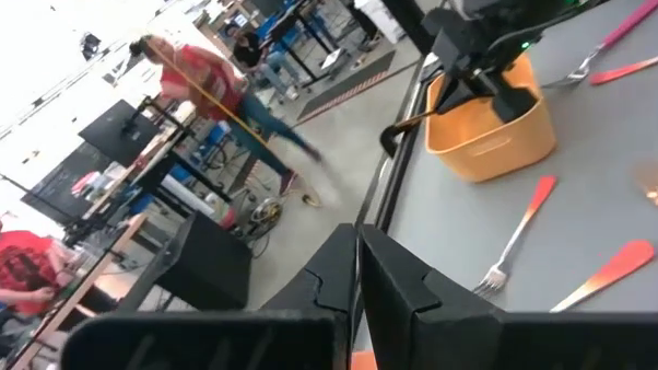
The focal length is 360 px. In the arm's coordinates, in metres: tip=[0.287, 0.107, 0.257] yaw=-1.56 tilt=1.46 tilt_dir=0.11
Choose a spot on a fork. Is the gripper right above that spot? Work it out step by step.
Fork: pixel (492, 282)
Spot straight below the gripper: below the image
Gap right in the image ~ -0.006 m
Gap up in the image ~ 0.176 m
Image right, in the arm's axes = (cos(yaw), sin(yaw)) = (cos(-1.56), sin(-1.56)) = (0.011, -1.000)
Image up, in the arm's axes = (-sin(yaw), cos(yaw)) = (1.000, 0.011)
Move = gap right * image right + gap up * image up = -0.006 * (0.011, -1.000) + 0.176 * (1.000, 0.011) = (0.176, 0.008) m
Goal = tip + move = (0.287, 0.107) + (0.176, 0.008) = (0.463, 0.115) m
Length of the move = sqrt(0.176**2 + 0.008**2) = 0.176 m
Lined up (within 0.02 m)? 0.176 >= 0.02, so no
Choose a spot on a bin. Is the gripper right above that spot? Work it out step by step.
Bin: pixel (485, 147)
Spot straight below the gripper: below the image
Gap right in the image ~ 0.071 m
Gap up in the image ~ 0.288 m
Image right, in the arm's axes = (cos(yaw), sin(yaw)) = (cos(-1.56), sin(-1.56)) = (0.011, -1.000)
Image up, in the arm's axes = (-sin(yaw), cos(yaw)) = (1.000, 0.011)
Move = gap right * image right + gap up * image up = 0.071 * (0.011, -1.000) + 0.288 * (1.000, 0.011) = (0.289, -0.068) m
Goal = tip + move = (0.287, 0.107) + (0.289, -0.068) = (0.576, 0.039) m
Length of the move = sqrt(0.289**2 + (-0.068)**2) = 0.297 m
Lined up (within 0.02 m)? 0.297 >= 0.02, so no
